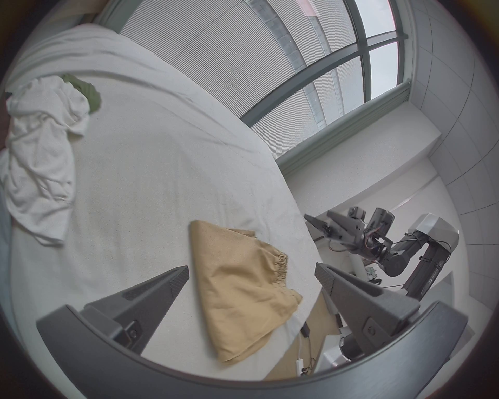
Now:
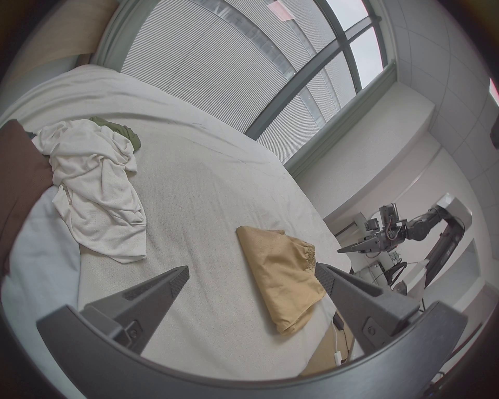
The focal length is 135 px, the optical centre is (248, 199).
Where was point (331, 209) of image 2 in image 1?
[315, 214]
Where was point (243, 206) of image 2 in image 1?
[208, 195]
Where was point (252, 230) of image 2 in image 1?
[210, 227]
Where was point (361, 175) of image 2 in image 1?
[351, 185]
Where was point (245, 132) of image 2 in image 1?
[240, 117]
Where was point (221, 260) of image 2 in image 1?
[158, 261]
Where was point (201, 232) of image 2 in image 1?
[139, 220]
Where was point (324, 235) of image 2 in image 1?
[303, 241]
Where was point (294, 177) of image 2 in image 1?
[283, 174]
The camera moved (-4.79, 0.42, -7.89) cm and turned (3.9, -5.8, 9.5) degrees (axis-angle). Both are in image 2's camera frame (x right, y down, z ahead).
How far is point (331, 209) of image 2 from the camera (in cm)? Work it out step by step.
In image 1: (315, 214)
Lens distortion: too large to triangulate
Estimated depth: about 174.2 cm
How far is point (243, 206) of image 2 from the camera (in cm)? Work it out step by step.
In image 1: (208, 195)
Lens distortion: small
With the camera's turn undone = (208, 195) rotated by (-3.9, 5.8, -9.5) degrees = (223, 210)
Disparity in x = 223 - 243 = -20 px
Pixels from centre = 223 - 248 = -25 px
Depth = (focal length * move right - pixels from centre * move ahead) / disparity = (135 * (-4.79) - (-25) * (-7.89)) / (-20) = (-646.65 - 197.25) / (-20) = -843.9 / (-20) = 42.2 cm
